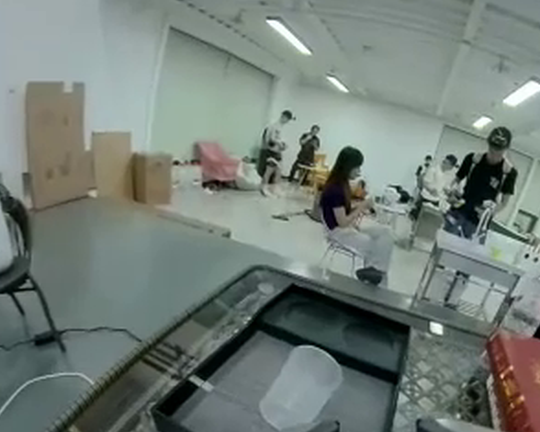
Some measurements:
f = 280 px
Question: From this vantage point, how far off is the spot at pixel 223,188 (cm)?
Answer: 533.8

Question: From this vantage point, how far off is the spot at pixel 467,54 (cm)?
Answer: 268.6

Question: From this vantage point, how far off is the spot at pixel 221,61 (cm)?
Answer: 503.6

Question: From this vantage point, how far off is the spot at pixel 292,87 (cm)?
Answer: 616.6

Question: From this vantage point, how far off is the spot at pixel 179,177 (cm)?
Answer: 476.3

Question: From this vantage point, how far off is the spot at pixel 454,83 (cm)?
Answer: 369.2

